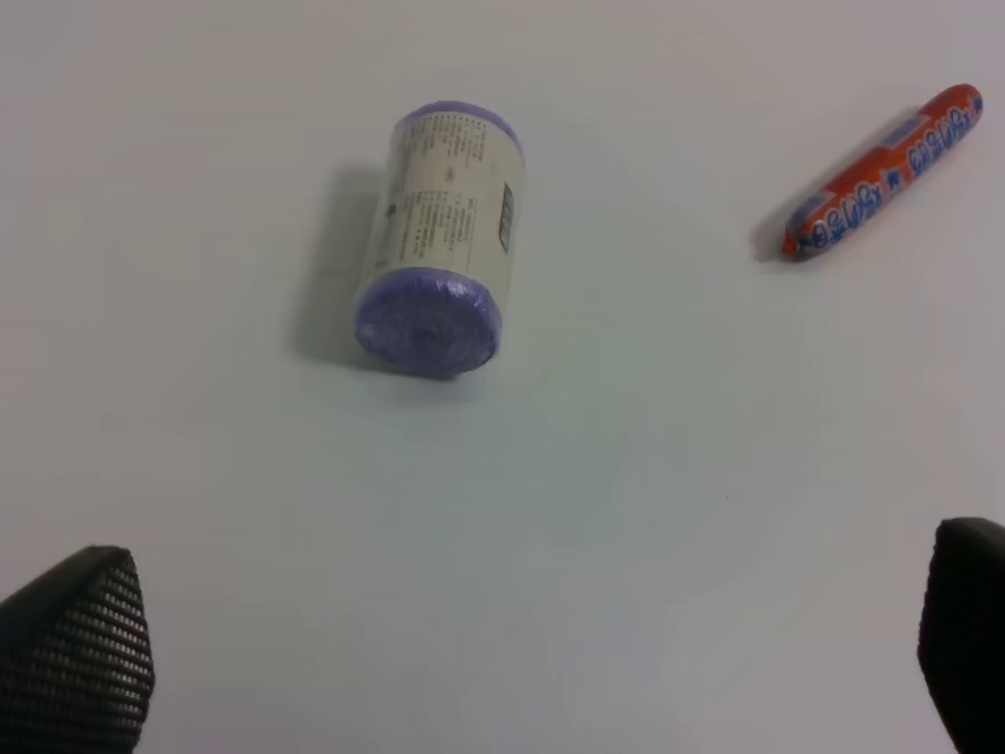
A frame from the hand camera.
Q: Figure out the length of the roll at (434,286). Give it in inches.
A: 5 inches
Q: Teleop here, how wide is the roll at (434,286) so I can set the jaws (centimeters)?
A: 6 centimeters
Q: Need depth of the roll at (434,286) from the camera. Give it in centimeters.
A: 37 centimeters
